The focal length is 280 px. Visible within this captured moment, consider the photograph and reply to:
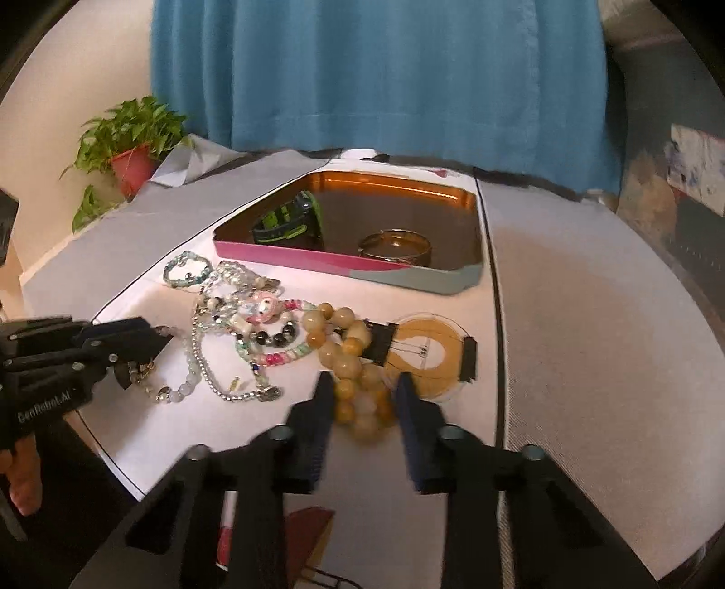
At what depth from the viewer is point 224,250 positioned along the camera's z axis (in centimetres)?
22.6

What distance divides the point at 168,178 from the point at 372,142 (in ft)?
1.75

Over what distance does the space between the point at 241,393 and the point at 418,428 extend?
91mm

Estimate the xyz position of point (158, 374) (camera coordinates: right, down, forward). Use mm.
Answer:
(-122, 41, 130)

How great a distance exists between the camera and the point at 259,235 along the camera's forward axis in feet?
0.73

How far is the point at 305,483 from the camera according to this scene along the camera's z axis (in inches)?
2.39

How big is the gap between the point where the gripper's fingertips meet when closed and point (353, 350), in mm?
17

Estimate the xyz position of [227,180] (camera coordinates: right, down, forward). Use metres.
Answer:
(-0.293, -0.271, 0.503)

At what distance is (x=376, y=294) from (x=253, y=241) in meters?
0.15

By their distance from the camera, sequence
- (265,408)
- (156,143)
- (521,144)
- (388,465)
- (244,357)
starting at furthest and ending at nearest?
1. (156,143)
2. (521,144)
3. (244,357)
4. (265,408)
5. (388,465)

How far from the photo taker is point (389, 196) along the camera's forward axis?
0.36 metres

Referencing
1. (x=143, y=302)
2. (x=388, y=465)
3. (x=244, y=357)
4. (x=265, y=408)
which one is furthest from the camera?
(x=143, y=302)

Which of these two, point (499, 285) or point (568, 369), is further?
point (499, 285)

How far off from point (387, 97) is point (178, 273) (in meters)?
0.50

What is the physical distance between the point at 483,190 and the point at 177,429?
50.0 cm

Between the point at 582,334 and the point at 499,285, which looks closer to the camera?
the point at 582,334

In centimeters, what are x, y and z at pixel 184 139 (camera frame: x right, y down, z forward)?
(-45.2, -42.2, 50.0)

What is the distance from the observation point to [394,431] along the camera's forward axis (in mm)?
113

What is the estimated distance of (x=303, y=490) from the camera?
61 millimetres

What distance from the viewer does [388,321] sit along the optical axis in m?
0.17

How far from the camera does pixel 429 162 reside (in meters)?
0.54

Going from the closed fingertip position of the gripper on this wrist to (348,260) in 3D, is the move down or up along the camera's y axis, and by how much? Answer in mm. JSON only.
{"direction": "up", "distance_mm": 68}

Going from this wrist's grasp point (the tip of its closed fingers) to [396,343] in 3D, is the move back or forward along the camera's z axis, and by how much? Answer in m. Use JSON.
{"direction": "forward", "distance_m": 0.025}

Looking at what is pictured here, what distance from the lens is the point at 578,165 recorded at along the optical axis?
15.13 inches

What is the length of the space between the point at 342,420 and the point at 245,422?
0.151 feet

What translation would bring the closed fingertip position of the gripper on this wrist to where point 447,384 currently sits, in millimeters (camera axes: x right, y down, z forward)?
(41, 2, 2)

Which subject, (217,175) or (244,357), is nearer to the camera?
(244,357)
